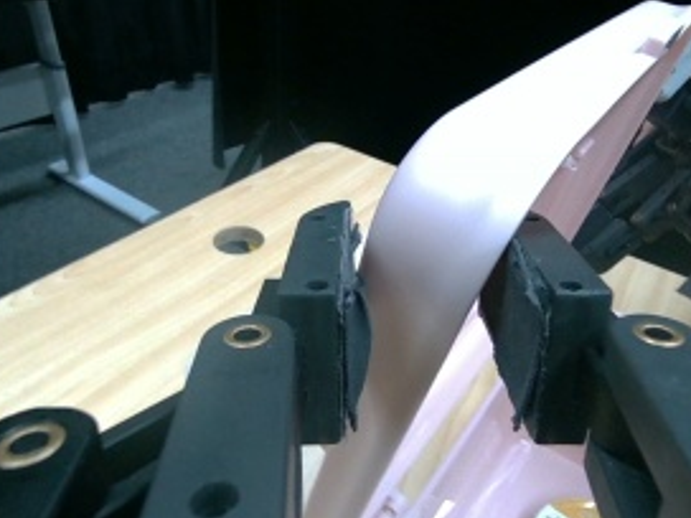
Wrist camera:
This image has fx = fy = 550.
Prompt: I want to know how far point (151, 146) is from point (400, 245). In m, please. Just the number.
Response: 2.21

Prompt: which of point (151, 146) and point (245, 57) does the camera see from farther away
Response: point (151, 146)

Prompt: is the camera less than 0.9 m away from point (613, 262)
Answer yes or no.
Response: Yes

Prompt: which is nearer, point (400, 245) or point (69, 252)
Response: point (400, 245)

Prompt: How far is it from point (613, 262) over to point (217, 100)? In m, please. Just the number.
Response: 1.32

